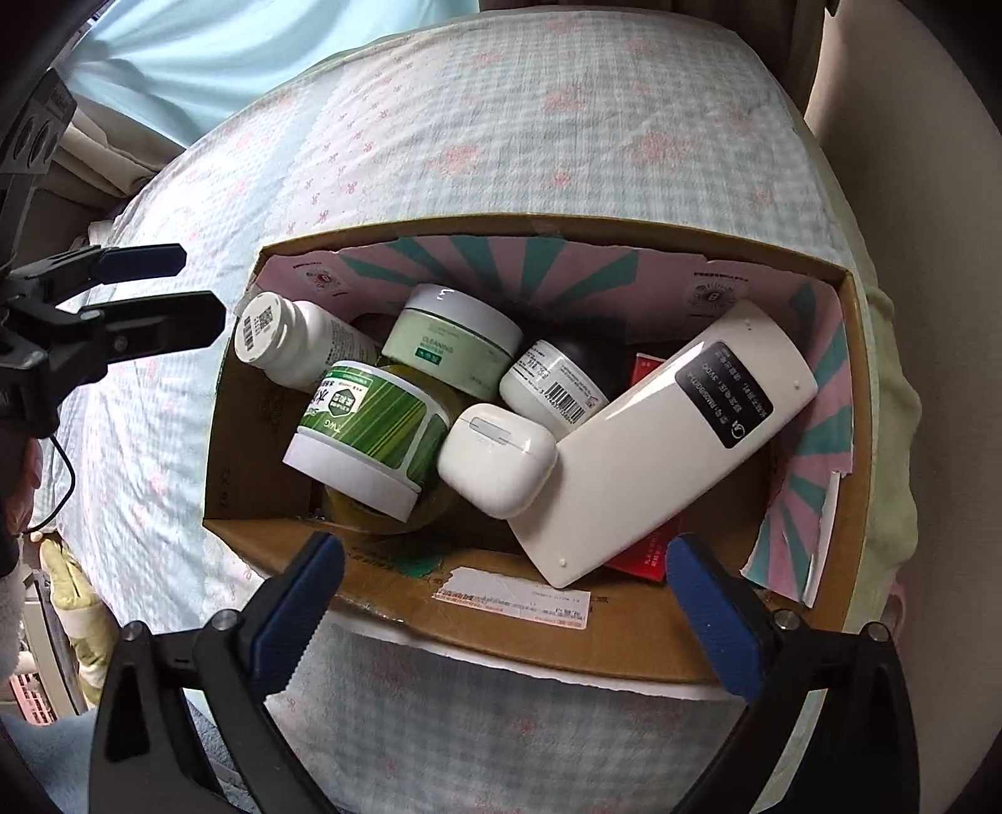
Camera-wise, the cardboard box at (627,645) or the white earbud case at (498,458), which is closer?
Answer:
The cardboard box
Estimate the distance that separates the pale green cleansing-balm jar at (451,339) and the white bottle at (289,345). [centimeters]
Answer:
8.3 cm
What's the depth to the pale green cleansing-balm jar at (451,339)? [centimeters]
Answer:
17.7 cm
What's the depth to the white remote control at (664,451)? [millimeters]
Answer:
147 mm
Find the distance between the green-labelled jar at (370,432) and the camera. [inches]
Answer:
5.9 in
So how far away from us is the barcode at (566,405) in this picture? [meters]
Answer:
0.172 m
